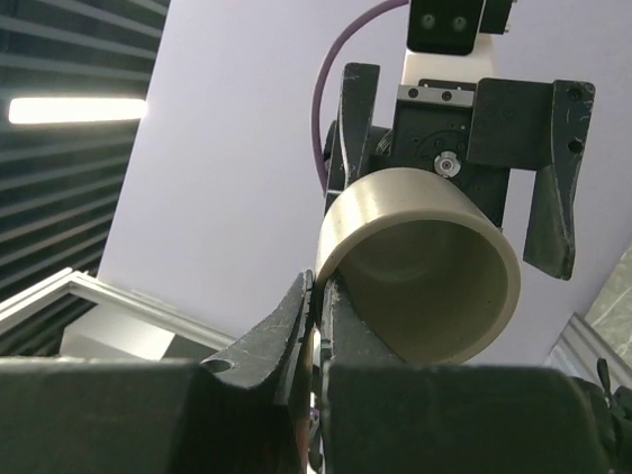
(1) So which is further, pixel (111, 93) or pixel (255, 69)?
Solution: Pixel (111, 93) is farther.
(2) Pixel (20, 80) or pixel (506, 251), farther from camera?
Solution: My answer is pixel (20, 80).
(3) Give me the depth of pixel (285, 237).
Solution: Depth: 32.3in.
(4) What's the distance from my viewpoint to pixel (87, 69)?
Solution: It's about 120.0in away.
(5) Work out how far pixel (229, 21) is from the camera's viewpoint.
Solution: Its depth is about 28.6in.
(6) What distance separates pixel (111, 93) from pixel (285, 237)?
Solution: Roughly 127.3in.
